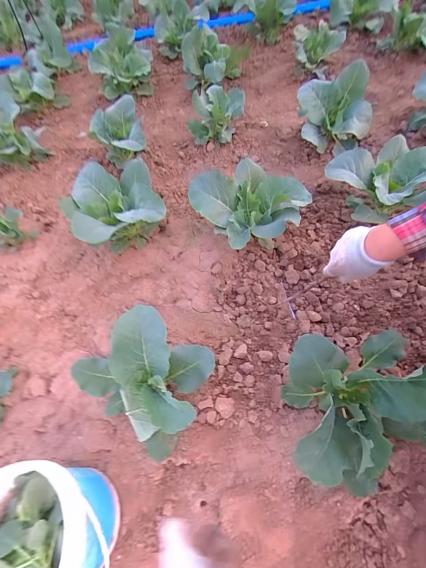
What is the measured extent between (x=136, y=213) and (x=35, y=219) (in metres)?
0.545

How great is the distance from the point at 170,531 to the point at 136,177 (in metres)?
0.813

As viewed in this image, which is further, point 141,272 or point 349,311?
point 141,272

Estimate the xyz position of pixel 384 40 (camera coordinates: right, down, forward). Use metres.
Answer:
(0.948, -1.348, 1.474)

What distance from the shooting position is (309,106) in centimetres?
98.5

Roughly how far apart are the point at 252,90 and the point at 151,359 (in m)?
1.448

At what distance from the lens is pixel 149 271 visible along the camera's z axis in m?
0.838

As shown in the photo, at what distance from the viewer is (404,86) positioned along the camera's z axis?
1245 millimetres

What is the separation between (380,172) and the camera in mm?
776

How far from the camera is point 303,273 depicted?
2.441ft

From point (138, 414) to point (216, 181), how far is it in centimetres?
61.3

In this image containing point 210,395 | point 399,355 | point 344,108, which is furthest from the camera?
point 344,108

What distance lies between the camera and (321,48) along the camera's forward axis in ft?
4.170

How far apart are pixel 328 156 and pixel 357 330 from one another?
2.297 feet

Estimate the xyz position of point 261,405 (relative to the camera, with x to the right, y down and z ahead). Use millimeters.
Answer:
(110, 277, 604)

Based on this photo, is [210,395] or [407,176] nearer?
[210,395]

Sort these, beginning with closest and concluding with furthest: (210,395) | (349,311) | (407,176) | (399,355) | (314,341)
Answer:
(314,341), (399,355), (210,395), (349,311), (407,176)

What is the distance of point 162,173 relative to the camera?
41.74 inches

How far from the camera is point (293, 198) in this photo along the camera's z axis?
73.5 centimetres

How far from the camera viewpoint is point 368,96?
1284 mm

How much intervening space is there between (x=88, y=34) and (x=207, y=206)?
232.2cm

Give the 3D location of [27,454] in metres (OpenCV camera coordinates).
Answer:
(-0.417, 0.384, 0.598)

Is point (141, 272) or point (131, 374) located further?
point (141, 272)
